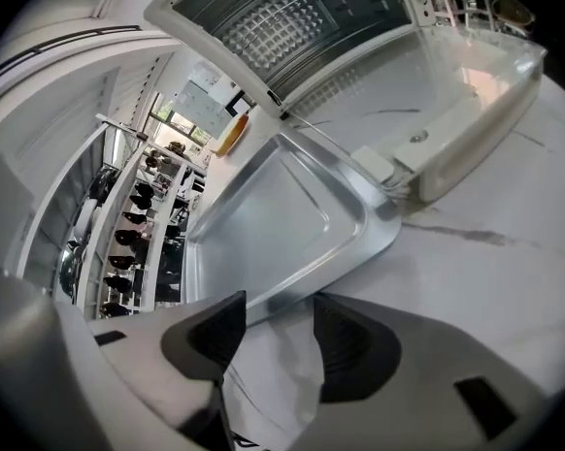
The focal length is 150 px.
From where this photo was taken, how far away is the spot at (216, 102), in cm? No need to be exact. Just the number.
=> 273
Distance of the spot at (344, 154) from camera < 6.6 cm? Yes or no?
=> no
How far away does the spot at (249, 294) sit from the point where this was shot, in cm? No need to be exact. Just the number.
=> 15
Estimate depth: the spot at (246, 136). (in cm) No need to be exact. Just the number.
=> 32
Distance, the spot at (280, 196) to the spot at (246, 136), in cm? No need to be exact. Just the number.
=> 28
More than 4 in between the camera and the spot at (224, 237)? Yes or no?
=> yes
